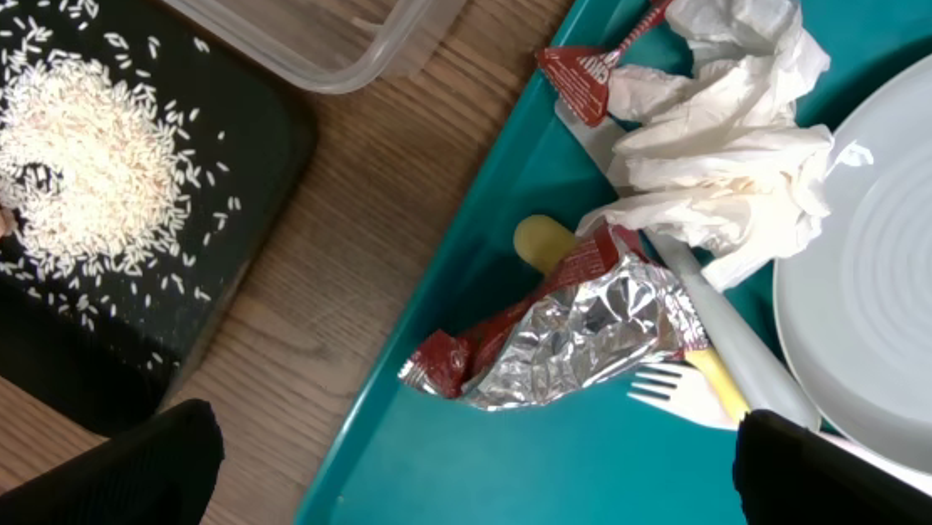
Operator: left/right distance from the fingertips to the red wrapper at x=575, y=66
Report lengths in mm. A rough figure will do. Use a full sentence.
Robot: The arm's lateral step to align the jaws with the red wrapper at x=575, y=66 is 37 millimetres to the right.
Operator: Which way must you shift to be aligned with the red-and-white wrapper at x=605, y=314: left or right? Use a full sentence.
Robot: The red-and-white wrapper at x=605, y=314 is positioned to the gripper's right.
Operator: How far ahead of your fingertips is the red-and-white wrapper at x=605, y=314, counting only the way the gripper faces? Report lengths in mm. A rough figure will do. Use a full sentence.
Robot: Measured along the approach axis, the fingertips are short of the red-and-white wrapper at x=605, y=314 by 84 millimetres.
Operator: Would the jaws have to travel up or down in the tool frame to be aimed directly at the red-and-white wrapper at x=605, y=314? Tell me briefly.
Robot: It's down.
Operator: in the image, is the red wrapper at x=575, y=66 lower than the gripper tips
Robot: No.
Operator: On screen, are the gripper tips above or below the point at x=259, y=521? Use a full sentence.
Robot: In the image, the gripper tips are above the point at x=259, y=521.
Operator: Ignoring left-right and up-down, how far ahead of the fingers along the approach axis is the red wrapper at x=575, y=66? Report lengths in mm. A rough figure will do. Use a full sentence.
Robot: Ignoring sideways offset, the red wrapper at x=575, y=66 is ahead of the fingertips along the tool axis by 144 millimetres.
